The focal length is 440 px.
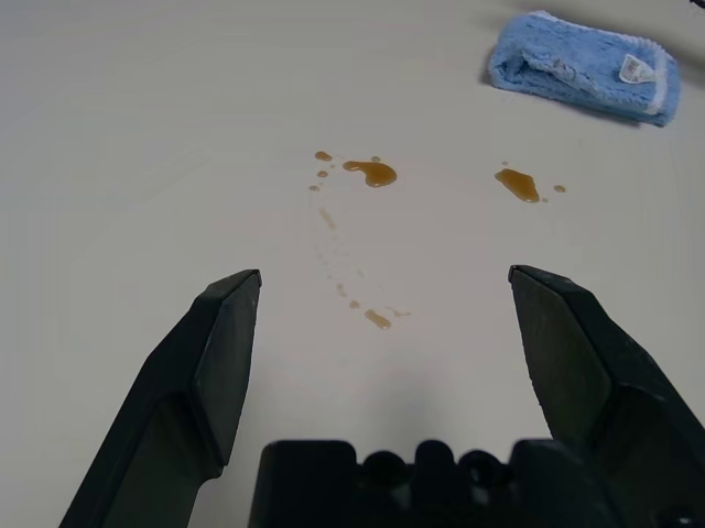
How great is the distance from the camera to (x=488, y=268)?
0.812 ft

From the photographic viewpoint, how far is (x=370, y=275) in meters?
0.237

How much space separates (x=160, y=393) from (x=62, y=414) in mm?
135

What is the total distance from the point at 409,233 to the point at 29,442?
204 mm

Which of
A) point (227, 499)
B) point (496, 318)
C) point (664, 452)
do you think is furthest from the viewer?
point (496, 318)

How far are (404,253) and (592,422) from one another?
177 millimetres

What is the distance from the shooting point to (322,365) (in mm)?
200

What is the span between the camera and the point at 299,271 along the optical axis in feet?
0.771

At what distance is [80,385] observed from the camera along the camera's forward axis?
18.2 cm

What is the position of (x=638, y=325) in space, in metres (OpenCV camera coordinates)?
(0.151, 0.032, 0.229)

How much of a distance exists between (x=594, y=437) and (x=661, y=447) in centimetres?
1.2

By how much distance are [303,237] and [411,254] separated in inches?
2.48

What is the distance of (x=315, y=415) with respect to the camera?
183mm

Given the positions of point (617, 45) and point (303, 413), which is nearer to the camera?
point (303, 413)

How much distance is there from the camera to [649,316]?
23.3 cm

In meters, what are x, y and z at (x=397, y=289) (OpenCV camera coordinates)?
(0.023, 0.013, 0.232)

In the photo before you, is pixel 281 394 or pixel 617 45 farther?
pixel 617 45

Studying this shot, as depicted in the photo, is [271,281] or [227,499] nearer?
[227,499]

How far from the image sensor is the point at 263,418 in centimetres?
18.1

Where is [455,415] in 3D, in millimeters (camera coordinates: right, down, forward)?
(44, 65, 187)

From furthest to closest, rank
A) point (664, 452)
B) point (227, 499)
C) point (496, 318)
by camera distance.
point (496, 318)
point (227, 499)
point (664, 452)

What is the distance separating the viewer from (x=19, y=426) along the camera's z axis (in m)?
0.169

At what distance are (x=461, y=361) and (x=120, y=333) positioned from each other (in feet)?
0.524
